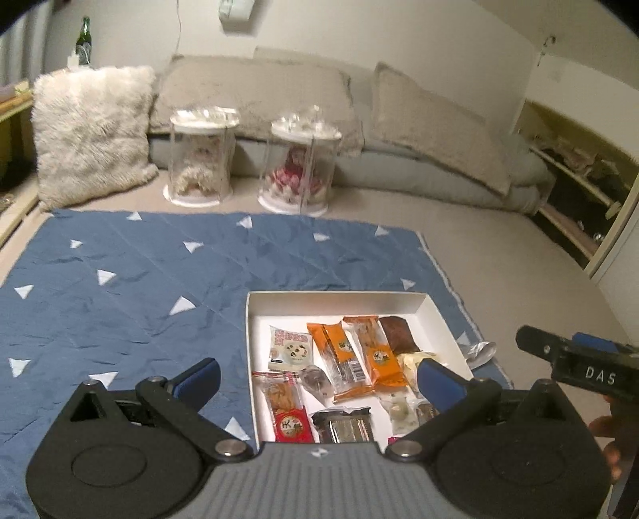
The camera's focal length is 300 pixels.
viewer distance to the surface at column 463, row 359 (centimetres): 43.0
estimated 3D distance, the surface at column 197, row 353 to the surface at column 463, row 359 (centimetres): 40.8
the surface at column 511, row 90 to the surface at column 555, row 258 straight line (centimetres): 96.0
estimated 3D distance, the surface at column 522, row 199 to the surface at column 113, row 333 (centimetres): 162.6
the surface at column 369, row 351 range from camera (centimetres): 43.1
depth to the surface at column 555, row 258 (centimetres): 102.2
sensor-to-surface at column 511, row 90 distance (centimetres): 109.2
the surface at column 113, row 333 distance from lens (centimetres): 37.3
